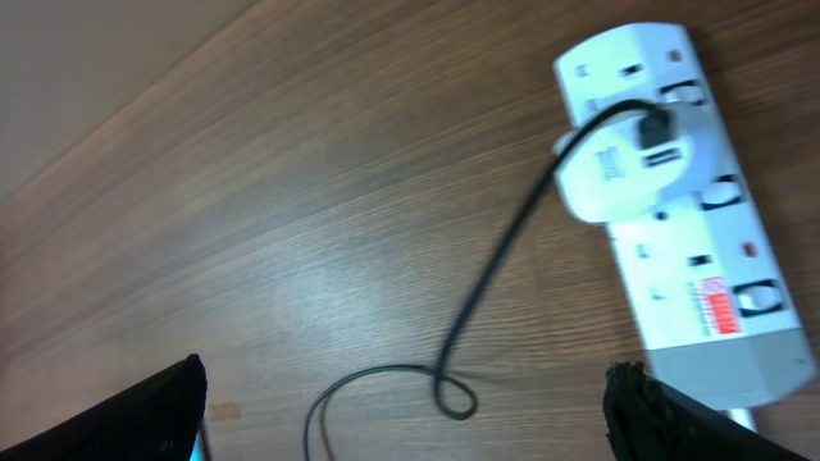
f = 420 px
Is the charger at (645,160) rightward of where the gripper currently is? Yes
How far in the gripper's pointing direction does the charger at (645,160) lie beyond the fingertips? 0.120 meters
